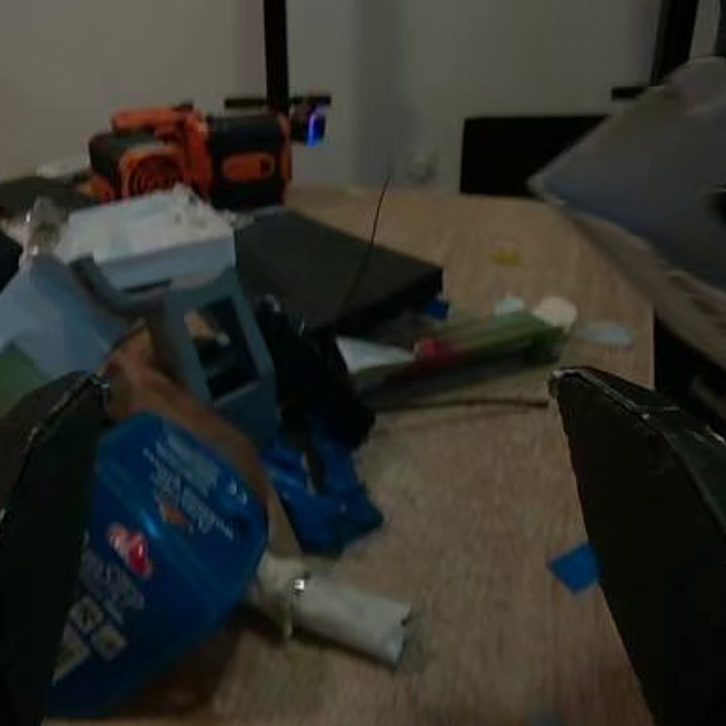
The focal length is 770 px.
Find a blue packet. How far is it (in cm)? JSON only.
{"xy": [151, 552], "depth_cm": 26.3}
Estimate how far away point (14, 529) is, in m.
0.076
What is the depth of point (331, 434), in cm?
40.9
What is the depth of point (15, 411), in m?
0.092
